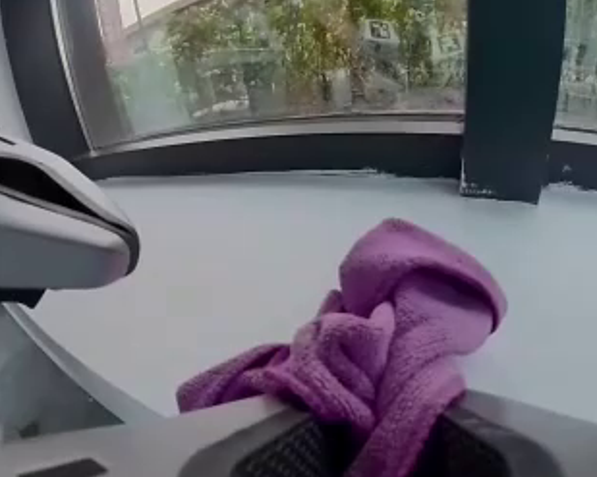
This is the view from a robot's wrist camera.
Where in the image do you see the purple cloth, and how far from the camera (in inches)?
<383, 350>, 3.4 inches

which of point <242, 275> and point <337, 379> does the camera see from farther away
Farther: point <242, 275>

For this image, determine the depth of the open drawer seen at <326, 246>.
I don't see any open drawer in this image.

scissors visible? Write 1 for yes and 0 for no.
0

